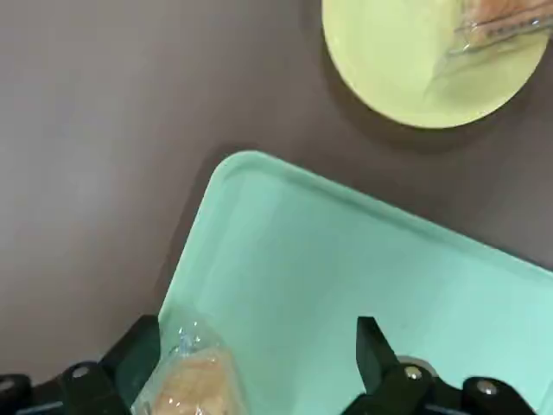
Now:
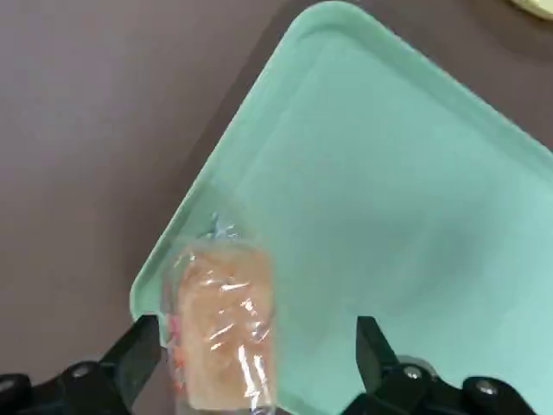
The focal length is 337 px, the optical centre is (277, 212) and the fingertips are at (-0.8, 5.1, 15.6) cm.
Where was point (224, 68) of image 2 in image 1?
[169, 214]
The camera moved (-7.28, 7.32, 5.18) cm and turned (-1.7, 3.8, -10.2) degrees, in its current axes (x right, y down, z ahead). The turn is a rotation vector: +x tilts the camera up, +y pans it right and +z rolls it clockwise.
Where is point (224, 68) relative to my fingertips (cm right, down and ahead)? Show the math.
Match in image 1: (169, 214)
Lens distortion: small
With the camera's turn undone = (169, 214) rotated by (1.7, -3.8, 10.2) degrees = (146, 182)
Parallax in y = 182 − 68 = 114 px
Pixels from centre = 182 − 212 = -30 px
Depth = (focal length × move down − pixels from centre × move ahead) ÷ parallax = (337 × 7.32 − (-30) × 5.18) ÷ 114 = (2466.84 − (-155.4)) ÷ 114 = 2622.24 ÷ 114 = 23.0 cm
Right of the camera = (x − centre x) × depth ÷ focal length = (224 − 277) × 23.0 ÷ 337 = -3.6 cm
Down from the camera = (y − centre y) × depth ÷ focal length = (68 − 212) × 23.0 ÷ 337 = -9.8 cm
Offset = (right, down, depth) − fingertips = (-3.6, -9.8, 23.0) − (-0.8, 5.1, 15.6) = (-2.8, -14.9, 7.4) cm
Between the fingers? no
